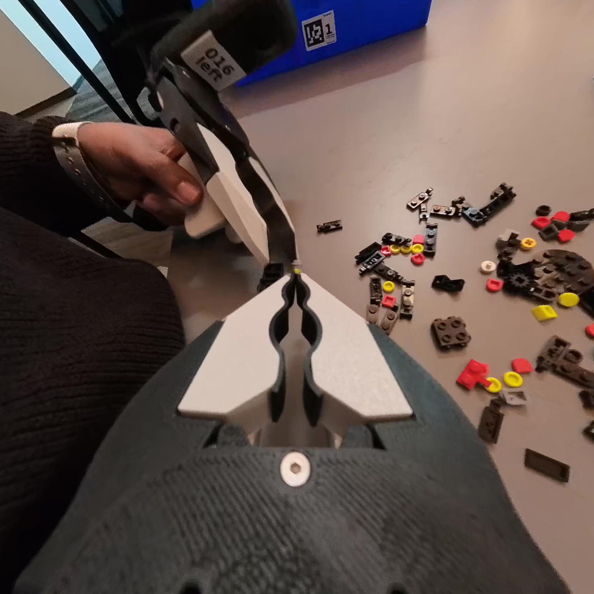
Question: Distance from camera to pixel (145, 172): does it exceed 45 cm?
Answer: no

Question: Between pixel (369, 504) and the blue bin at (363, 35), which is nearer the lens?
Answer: pixel (369, 504)

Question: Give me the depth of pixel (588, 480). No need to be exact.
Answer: approx. 12 cm

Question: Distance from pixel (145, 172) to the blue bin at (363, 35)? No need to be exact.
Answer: approx. 34 cm

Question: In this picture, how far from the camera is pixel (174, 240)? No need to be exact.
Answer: approx. 27 cm

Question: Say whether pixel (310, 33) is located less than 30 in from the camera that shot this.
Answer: yes

